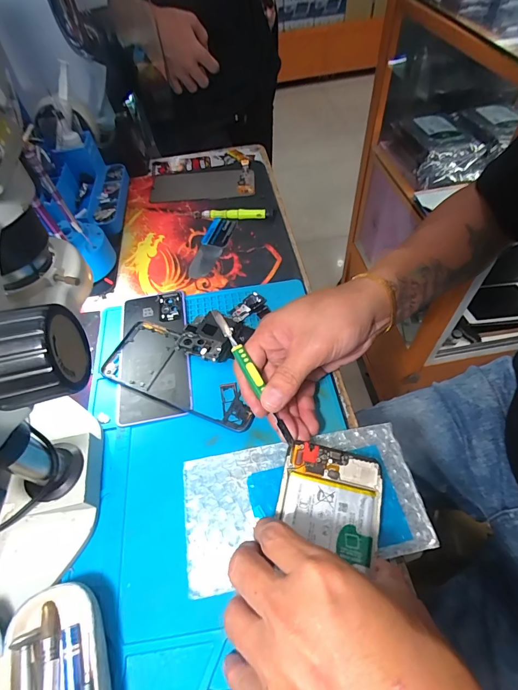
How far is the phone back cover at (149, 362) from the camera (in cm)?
36.6
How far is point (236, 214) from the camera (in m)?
0.483
